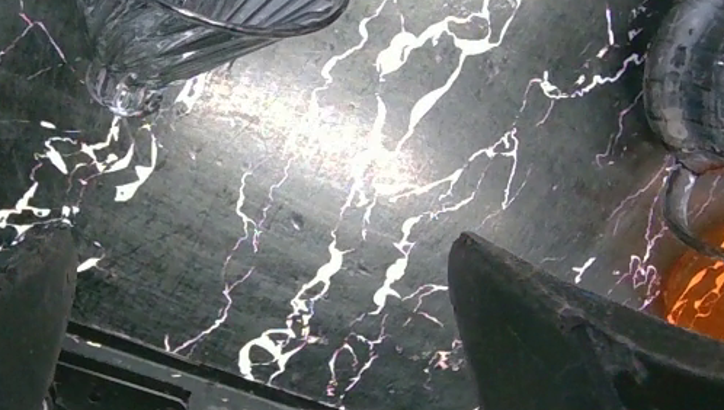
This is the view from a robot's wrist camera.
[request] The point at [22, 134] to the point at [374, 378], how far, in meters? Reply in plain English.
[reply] The point at [22, 134] and the point at [374, 378] sit about 0.221 meters from each other.
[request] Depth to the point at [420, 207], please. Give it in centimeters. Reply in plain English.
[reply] The point at [420, 207] appears at a camera distance of 31.2 centimeters.
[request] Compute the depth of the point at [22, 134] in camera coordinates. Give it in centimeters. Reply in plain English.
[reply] The camera is separated from the point at [22, 134] by 25.0 centimeters.
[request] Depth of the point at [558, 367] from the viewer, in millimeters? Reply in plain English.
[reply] The camera is separated from the point at [558, 367] by 102 millimeters.
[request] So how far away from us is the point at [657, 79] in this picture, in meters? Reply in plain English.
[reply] The point at [657, 79] sits 0.285 meters from the camera.
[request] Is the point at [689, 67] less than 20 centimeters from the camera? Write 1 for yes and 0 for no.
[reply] 0
